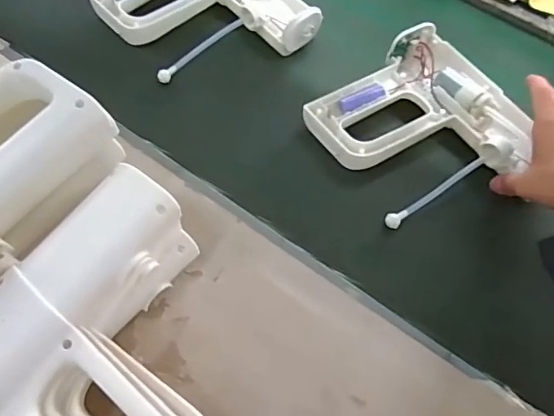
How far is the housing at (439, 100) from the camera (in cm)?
50.5
